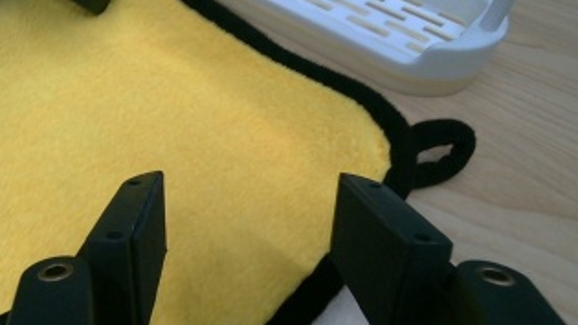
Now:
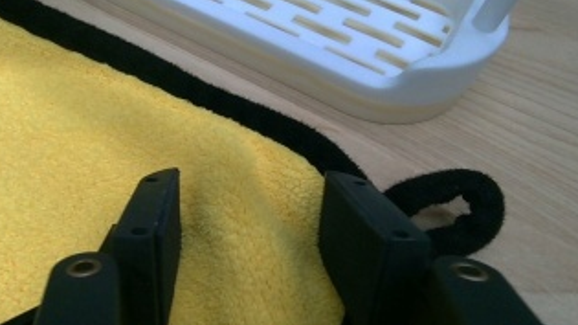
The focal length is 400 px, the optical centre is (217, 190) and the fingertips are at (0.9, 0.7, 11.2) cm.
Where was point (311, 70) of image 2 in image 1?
[357, 50]
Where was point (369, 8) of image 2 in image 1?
[405, 16]
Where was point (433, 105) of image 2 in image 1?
[446, 82]
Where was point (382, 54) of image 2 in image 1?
[411, 45]
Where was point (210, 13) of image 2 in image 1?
[287, 7]
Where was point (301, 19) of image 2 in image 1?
[353, 18]
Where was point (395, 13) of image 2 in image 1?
[425, 21]
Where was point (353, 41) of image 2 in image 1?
[390, 35]
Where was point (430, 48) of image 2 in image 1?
[446, 42]
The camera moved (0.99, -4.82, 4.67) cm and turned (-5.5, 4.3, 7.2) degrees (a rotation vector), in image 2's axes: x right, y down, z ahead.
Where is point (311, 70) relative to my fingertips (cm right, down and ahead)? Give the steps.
Same point in image 1: (357, 50)
Lens distortion: small
Without the rotation = (357, 50) rotated by (5.5, -4.3, -7.2) degrees = (308, -6)
Parallax in y = -6 - 70 = -76 px
Pixels from centre = -6 - 190 = -196 px
Depth = (focal length * move down - pixels from centre * move ahead) / parallax = (400 * (-4.82) - (-196) * 4.67) / (-76) = (-1928 - (-915.32)) / (-76) = -1012.68 / (-76) = 13.3 cm
Right of the camera = (x - centre x) * depth / focal length = (311 - 217) * 13.3 / 400 = 3.1 cm
Down from the camera = (y - centre y) * depth / focal length = (70 - 190) * 13.3 / 400 = -4.0 cm
From the fingertips = (right, down, depth) - fingertips = (3.1, -4.0, 13.3) - (0.9, 0.7, 11.2) = (2.2, -4.7, 2.1) cm
Between the fingers? no
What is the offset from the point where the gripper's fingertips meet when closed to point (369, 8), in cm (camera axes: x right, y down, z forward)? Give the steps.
Same point in image 1: (405, 16)
Lens distortion: small
Without the rotation = (405, 16) rotated by (5.5, -4.3, -7.2) degrees = (352, -47)
Parallax in y = -47 - 8 = -55 px
Pixels from centre = -47 - 190 = -237 px
Depth = (focal length * move down - pixels from centre * move ahead) / parallax = (400 * (-4.82) - (-237) * 4.67) / (-55) = (-1928 - (-1106.79)) / (-55) = -821.21 / (-55) = 14.9 cm
Right of the camera = (x - centre x) * depth / focal length = (369 - 217) * 14.9 / 400 = 5.7 cm
Down from the camera = (y - centre y) * depth / focal length = (8 - 190) * 14.9 / 400 = -6.8 cm
From the fingertips = (right, down, depth) - fingertips = (5.7, -6.8, 14.9) - (0.9, 0.7, 11.2) = (4.8, -7.5, 3.7) cm
Between the fingers? no
